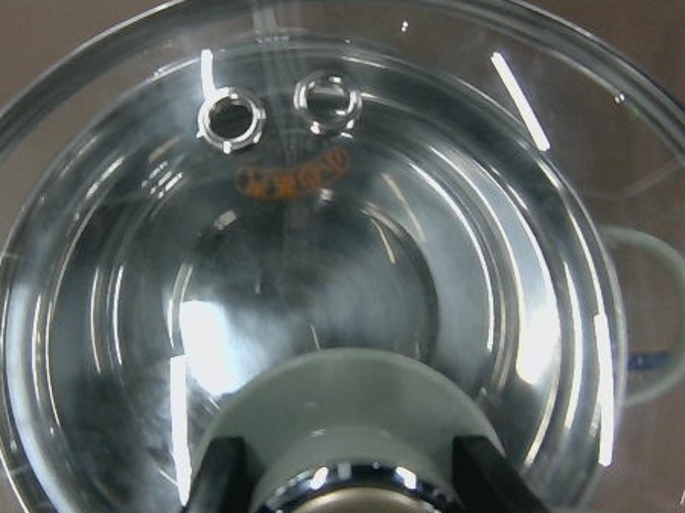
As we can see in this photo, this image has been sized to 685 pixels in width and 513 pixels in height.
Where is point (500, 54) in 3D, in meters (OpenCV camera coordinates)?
(0.045, -0.058, 0.203)

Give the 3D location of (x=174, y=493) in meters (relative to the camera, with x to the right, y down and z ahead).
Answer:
(-0.057, 0.080, 0.240)

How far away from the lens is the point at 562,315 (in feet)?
0.889

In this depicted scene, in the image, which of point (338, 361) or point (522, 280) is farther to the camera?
point (522, 280)

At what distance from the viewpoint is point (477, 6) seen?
7.69 inches

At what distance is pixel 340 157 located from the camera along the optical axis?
256 mm

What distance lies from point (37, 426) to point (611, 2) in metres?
0.350

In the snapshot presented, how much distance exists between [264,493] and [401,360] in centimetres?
4.3

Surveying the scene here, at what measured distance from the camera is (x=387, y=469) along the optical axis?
13.2 cm

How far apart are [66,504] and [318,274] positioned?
0.396ft

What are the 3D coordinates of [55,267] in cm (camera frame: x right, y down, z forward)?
(-9.2, 0.4, 22.2)

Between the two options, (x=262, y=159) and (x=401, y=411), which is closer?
(x=401, y=411)

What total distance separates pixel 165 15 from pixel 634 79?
0.128 m

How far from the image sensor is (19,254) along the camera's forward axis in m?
0.205

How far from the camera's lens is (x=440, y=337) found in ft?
0.977

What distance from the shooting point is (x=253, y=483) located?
14.5cm

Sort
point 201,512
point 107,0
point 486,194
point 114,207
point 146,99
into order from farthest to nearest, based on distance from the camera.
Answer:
point 107,0, point 486,194, point 114,207, point 146,99, point 201,512

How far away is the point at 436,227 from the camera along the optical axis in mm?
277

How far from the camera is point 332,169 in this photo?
0.260 m

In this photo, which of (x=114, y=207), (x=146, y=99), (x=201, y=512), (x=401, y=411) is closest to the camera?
(x=201, y=512)

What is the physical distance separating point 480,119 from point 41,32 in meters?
0.270

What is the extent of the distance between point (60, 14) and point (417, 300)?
0.254m

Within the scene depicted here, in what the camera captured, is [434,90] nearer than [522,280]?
Yes
